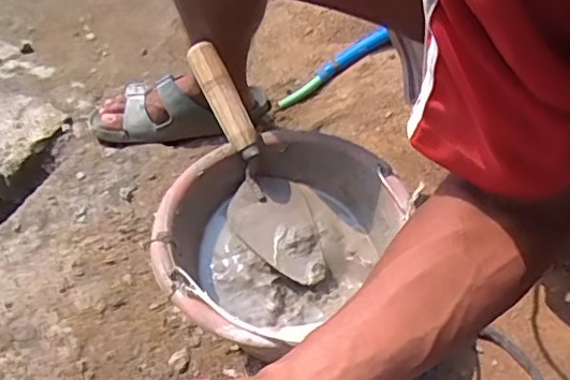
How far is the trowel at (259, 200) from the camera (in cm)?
63.3
